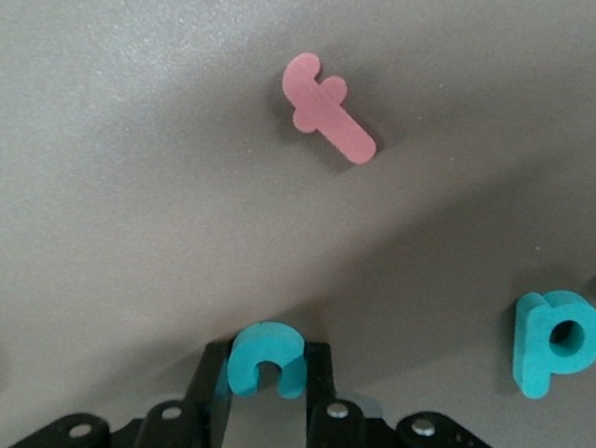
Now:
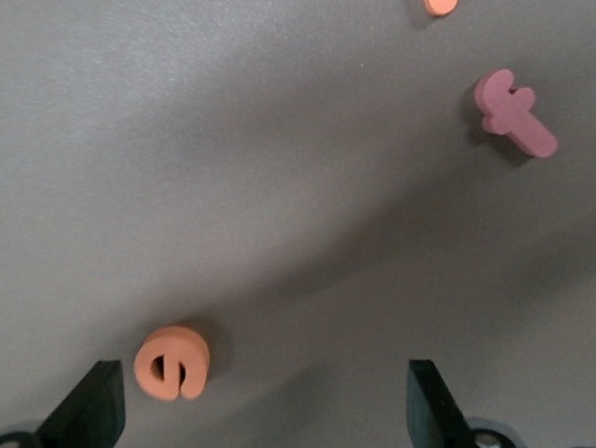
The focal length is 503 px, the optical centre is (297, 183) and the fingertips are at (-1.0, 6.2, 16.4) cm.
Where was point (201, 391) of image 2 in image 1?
out of view
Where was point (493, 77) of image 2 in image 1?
[294, 62]
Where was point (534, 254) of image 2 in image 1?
[361, 278]
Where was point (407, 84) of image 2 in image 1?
[202, 65]
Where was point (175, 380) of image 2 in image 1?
out of view
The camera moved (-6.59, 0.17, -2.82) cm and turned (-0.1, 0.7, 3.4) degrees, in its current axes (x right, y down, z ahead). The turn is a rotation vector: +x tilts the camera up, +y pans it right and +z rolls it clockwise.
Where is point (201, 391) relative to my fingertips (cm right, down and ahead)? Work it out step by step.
In image 1: out of view, so can't triangulate
Depth: about 17.8 cm
Right of the camera = (x - centre x) * depth / focal length = (201 - 297) * 17.8 / 503 = -3.4 cm
Down from the camera = (y - centre y) * depth / focal length = (391 - 183) * 17.8 / 503 = 7.4 cm
Offset = (right, down, depth) - fingertips = (-3.4, 7.4, 17.8) - (-1.0, 6.2, 16.4) = (-2.4, 1.2, 1.4) cm
Is that point where the fingertips would close? maybe
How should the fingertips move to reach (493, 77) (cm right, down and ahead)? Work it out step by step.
In image 1: (294, 62)
Lens distortion: small
Corrected for the turn = (294, 62) rotated by (0.1, -0.7, -3.4) degrees = (281, 62)
Parallax in x = 281 - 493 = -212 px
Pixels from centre = 281 - 297 = -16 px
Depth = (focal length * move right - pixels from centre * move ahead) / parallax = (503 * (-6.59) - (-16) * (-2.82)) / (-212) = (-3314.77 - 45.12) / (-212) = -3359.89 / (-212) = 15.8 cm
Right of the camera = (x - centre x) * depth / focal length = (493 - 297) * 15.8 / 503 = 6.2 cm
Down from the camera = (y - centre y) * depth / focal length = (77 - 183) * 15.8 / 503 = -3.3 cm
Offset = (right, down, depth) - fingertips = (6.2, -3.3, 15.8) - (-1.0, 6.2, 16.4) = (7.2, -9.5, -0.6) cm
Is that point where the fingertips would close? no
